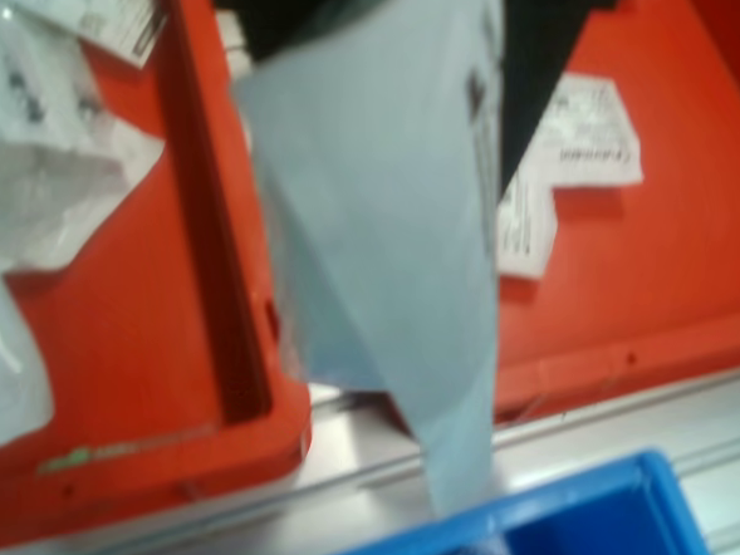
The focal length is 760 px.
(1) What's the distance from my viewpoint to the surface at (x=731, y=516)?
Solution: About 0.391 m
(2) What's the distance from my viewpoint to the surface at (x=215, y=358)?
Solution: About 0.402 m
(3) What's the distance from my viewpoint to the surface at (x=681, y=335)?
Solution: About 0.344 m
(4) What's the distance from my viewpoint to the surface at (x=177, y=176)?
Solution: About 0.440 m
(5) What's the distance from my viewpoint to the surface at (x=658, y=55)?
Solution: About 0.498 m
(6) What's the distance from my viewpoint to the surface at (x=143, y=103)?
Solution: About 0.457 m
